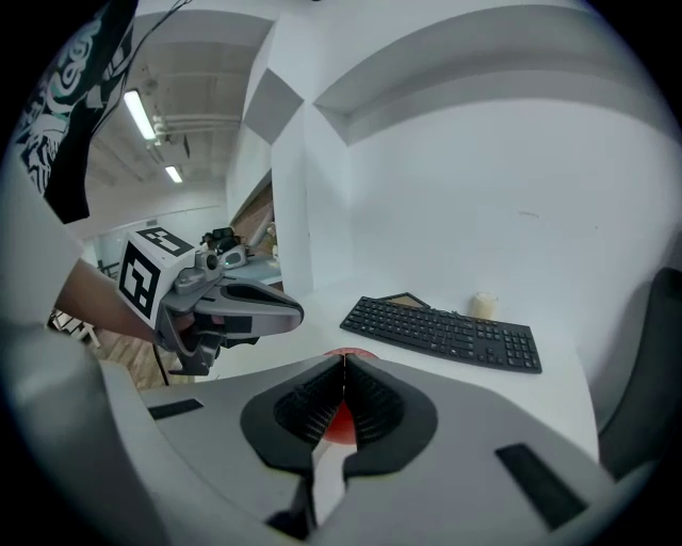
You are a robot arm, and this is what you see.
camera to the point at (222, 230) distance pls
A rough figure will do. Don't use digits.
two hundred thirty-seven centimetres
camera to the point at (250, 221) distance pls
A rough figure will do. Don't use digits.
two hundred thirty-eight centimetres
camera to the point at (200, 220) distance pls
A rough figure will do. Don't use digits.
four hundred twenty-eight centimetres
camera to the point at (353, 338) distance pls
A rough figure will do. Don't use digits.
thirty-six centimetres
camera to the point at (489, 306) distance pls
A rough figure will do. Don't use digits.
thirty-two centimetres
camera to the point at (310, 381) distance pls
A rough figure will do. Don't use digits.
seven centimetres
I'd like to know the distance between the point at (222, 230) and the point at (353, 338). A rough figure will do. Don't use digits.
three hundred six centimetres
